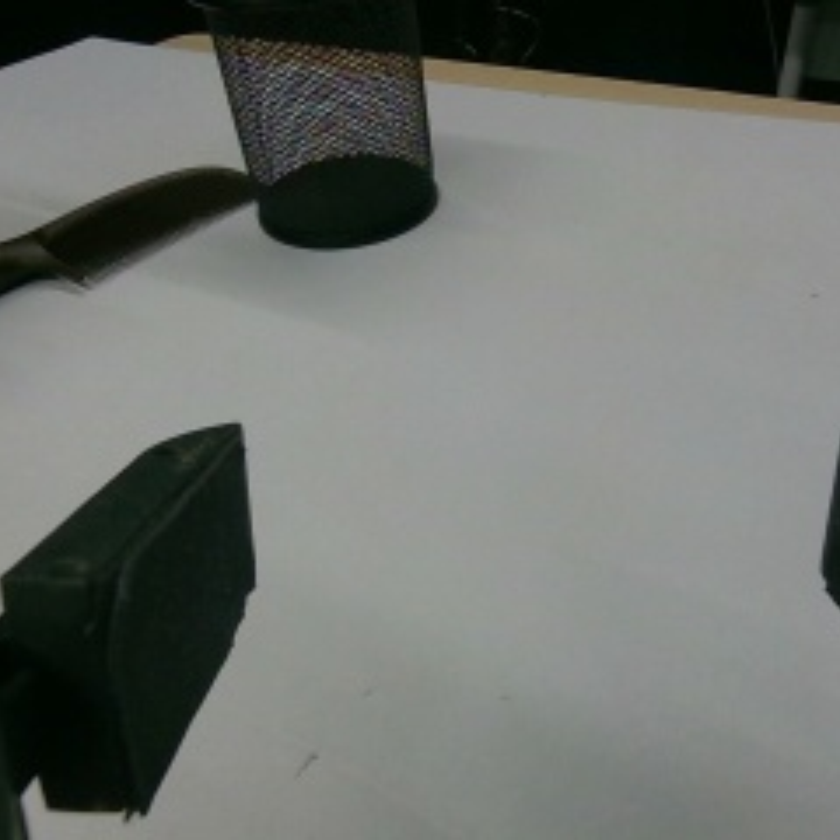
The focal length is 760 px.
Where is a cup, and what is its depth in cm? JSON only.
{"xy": [320, 57], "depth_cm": 27.3}
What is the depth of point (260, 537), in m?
0.208
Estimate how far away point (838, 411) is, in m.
0.230
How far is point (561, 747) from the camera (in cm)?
16.0
